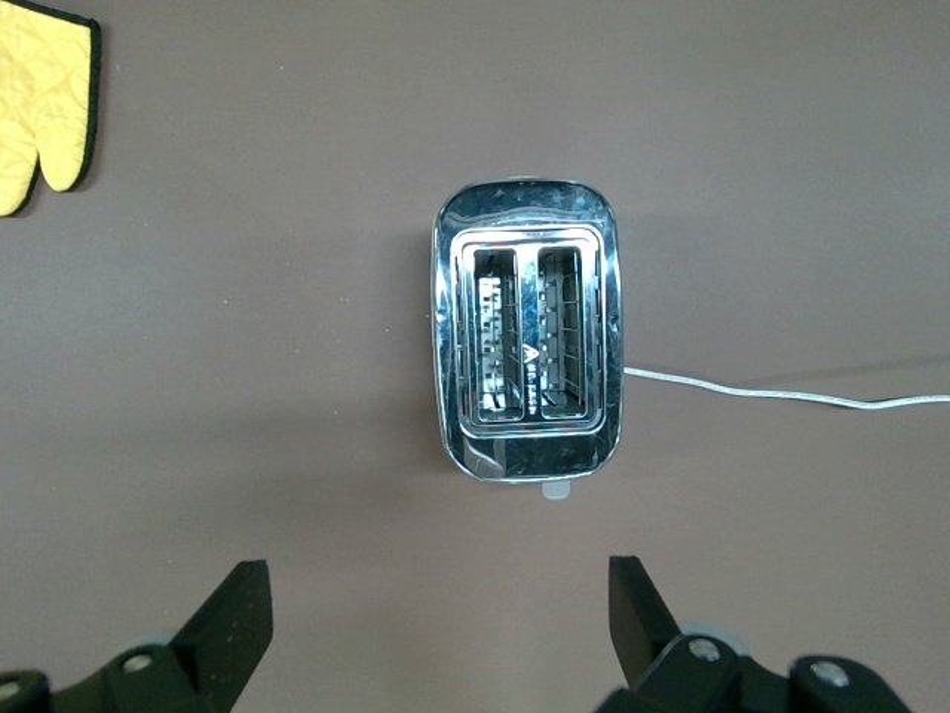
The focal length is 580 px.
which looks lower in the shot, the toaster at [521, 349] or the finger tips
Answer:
In the shot, the finger tips appear lower than the toaster at [521, 349].
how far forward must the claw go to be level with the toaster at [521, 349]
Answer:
Around 31.8 cm forward.
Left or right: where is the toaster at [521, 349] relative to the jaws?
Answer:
It's right for the toaster at [521, 349].
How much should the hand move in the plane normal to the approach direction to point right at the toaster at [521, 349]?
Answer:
Shift 4.9 cm right and 3.1 cm up.
